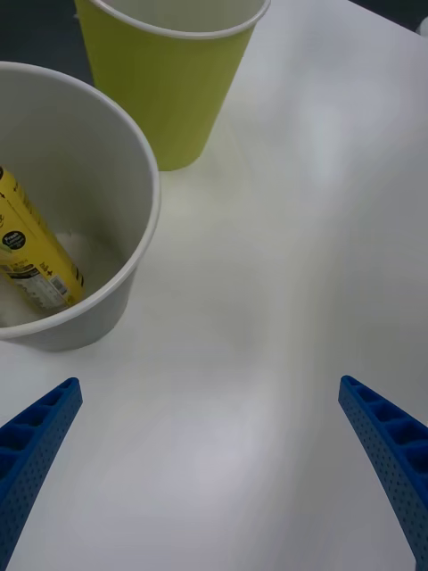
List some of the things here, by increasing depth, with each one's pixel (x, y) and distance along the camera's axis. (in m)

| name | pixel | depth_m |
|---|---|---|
| yellow carton | [32, 259] | 0.333 |
| yellow-green cup | [172, 65] | 0.338 |
| white cup | [89, 170] | 0.346 |

